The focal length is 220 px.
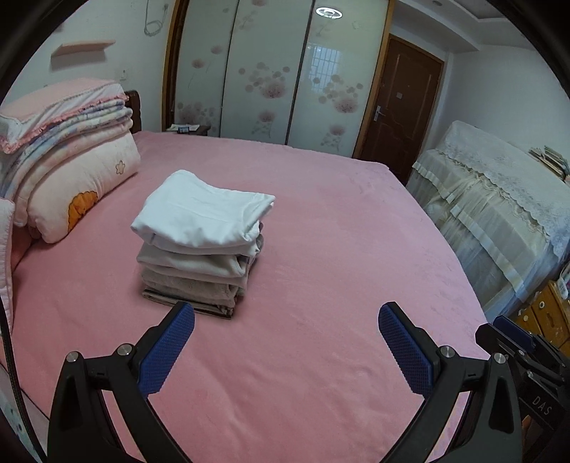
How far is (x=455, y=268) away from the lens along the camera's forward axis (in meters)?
0.66

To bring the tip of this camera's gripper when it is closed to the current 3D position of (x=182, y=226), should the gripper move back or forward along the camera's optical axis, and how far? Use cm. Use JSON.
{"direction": "forward", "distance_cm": 22.5}

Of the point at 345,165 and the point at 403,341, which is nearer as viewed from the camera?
the point at 403,341

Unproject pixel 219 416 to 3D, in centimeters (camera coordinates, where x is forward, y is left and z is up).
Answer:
(26.8, 10.7, -29.2)

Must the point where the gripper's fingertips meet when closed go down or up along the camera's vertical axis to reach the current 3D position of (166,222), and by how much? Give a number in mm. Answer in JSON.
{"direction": "up", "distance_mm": 69}

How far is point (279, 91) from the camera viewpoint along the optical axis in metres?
1.73

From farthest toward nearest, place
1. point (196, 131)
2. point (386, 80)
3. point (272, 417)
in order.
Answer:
point (386, 80), point (196, 131), point (272, 417)

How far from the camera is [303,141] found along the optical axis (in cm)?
204.4

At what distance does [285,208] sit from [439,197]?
1.31m

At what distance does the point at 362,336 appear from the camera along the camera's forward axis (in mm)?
429

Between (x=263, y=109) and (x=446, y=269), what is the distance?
2.01 metres

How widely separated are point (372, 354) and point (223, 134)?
2.29 m

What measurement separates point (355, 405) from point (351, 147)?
2.21m

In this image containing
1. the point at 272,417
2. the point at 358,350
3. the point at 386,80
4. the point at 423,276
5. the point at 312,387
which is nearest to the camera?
the point at 272,417

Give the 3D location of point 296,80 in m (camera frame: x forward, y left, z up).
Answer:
(1.643, -0.119, 1.508)

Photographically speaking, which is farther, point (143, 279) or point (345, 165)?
point (345, 165)

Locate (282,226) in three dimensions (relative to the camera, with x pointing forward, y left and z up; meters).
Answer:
(0.708, 0.005, 0.049)

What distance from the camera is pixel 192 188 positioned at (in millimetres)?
448

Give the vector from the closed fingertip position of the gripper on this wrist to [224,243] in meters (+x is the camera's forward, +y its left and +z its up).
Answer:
(0.212, 0.094, 0.032)

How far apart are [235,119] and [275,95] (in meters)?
0.47

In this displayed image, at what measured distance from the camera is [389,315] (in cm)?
9.3

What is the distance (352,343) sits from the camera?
16.29 inches

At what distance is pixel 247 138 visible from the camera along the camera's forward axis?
2.06 m

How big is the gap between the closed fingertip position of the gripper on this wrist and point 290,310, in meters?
0.36

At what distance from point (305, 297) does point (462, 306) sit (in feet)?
1.77

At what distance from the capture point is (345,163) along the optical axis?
135.5 cm

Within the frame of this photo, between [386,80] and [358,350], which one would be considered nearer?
[358,350]
